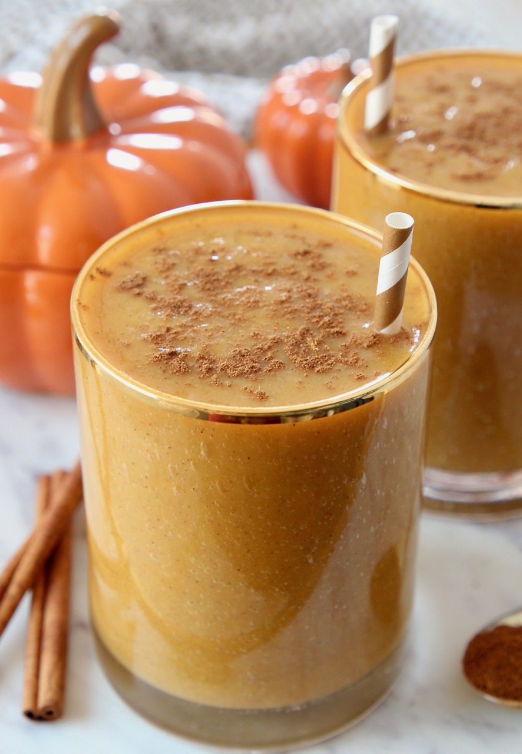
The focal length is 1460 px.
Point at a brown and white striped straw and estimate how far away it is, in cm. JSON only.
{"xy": [393, 272], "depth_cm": 32.9}
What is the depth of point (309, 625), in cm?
34.8
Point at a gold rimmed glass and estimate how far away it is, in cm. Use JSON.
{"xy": [249, 530], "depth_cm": 32.8}
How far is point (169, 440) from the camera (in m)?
0.320
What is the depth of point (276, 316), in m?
0.346
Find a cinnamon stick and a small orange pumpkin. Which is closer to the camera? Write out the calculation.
Cinnamon stick: pixel (48, 622), depth ≈ 39.3 cm
Small orange pumpkin: pixel (304, 123), depth ≈ 54.2 cm
Comparison: 39.3 < 54.2
Closer: cinnamon stick
